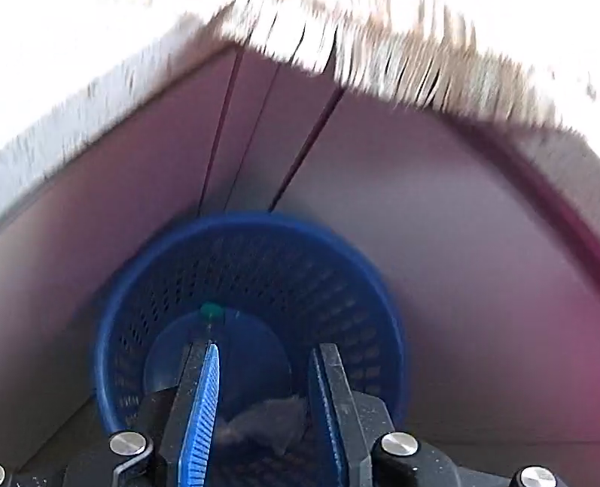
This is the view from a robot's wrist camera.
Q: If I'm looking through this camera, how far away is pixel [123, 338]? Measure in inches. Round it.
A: About 14 in
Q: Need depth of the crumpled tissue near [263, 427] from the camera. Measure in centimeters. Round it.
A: About 51 cm
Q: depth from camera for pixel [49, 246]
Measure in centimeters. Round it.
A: About 21 cm
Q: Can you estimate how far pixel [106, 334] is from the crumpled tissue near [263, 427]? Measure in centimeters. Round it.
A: About 27 cm
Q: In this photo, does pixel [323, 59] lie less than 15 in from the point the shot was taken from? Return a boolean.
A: True
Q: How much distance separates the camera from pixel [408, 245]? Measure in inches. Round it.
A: About 14 in
